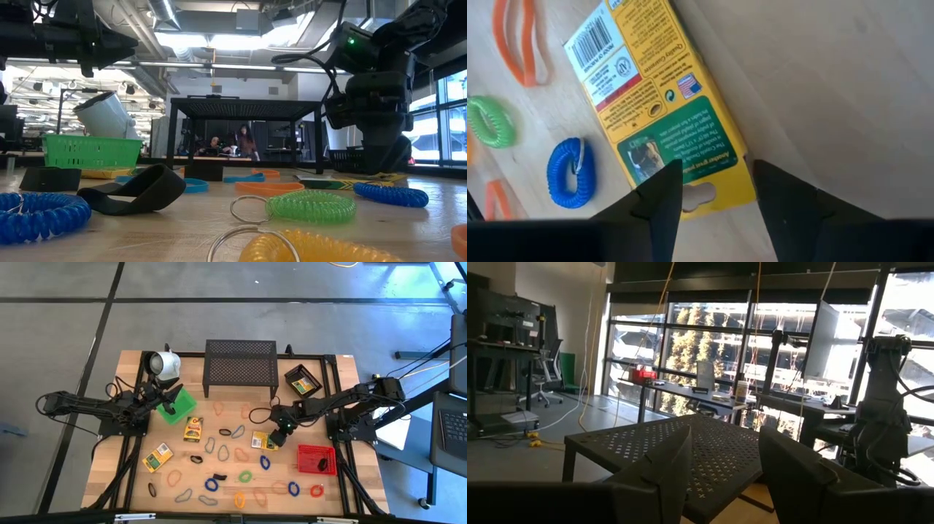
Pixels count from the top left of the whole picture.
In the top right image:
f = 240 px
The flat yellow box seen at [660, 109] is located 4.0 centimeters from the end effector's fingertips.
